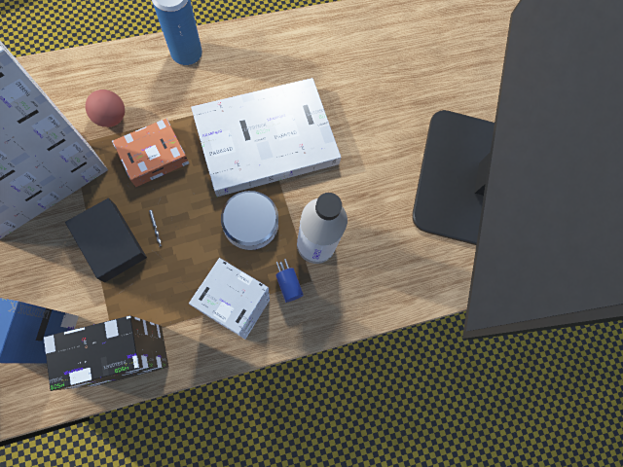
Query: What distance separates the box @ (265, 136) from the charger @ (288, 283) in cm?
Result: About 23.7 cm
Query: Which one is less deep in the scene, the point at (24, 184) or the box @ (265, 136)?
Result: The point at (24, 184)
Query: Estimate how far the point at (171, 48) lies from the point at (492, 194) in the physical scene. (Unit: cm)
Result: About 54.1 cm
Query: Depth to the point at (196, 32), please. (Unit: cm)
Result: About 73.9 cm
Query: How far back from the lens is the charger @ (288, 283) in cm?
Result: About 66.6 cm
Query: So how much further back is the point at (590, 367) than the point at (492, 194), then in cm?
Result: About 92.6 cm
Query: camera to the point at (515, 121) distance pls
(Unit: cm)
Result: About 62.9 cm
